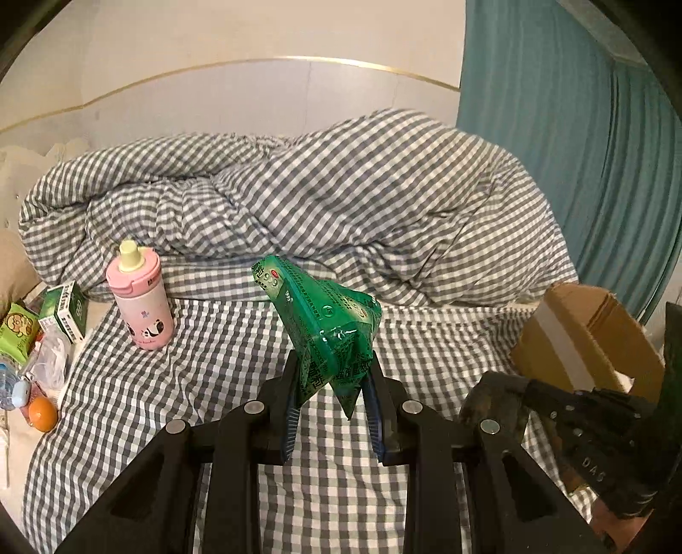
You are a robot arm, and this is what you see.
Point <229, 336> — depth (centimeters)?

about 37 cm

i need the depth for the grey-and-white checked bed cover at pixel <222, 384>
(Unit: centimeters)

about 30 cm

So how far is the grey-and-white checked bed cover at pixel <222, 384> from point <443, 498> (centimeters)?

about 31 cm

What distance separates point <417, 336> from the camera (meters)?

about 0.39 m

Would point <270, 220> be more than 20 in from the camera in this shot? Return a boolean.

false

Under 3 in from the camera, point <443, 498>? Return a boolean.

true

